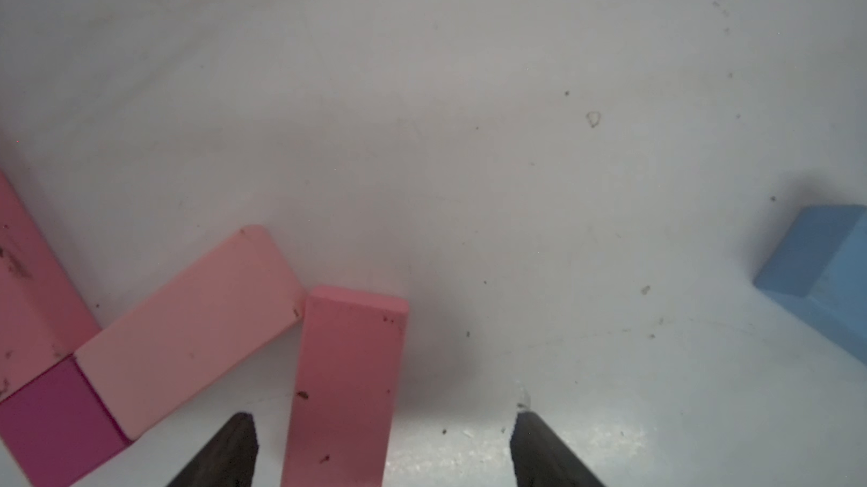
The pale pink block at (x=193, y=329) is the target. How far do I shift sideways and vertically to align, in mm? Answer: 54 millimeters left and 20 millimeters up
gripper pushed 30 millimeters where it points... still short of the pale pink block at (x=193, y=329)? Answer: No
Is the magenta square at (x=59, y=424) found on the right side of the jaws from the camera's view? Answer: No
